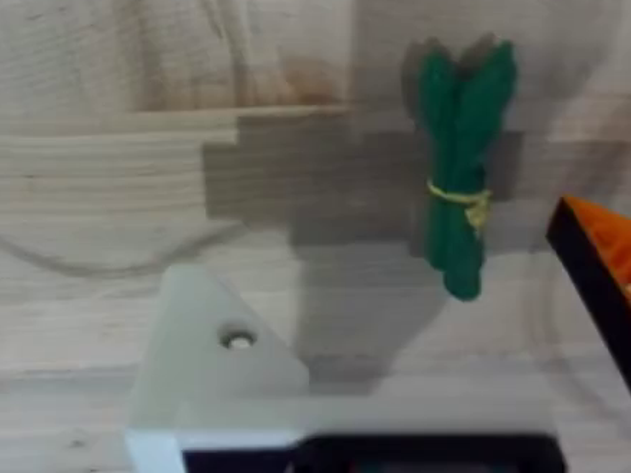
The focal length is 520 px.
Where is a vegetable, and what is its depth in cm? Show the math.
Position in the image: (462, 171)
Edges: (467, 71), (467, 299)
Apparent size = 299 − 71 = 228 px
Physical size ≈ 9.8 cm
Depth = focal length × physical size ÷ apparent size = 520 × 9.8 ÷ 228 = 22.4 cm
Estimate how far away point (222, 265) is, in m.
0.243
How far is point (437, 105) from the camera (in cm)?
19.9
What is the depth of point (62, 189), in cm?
22.3
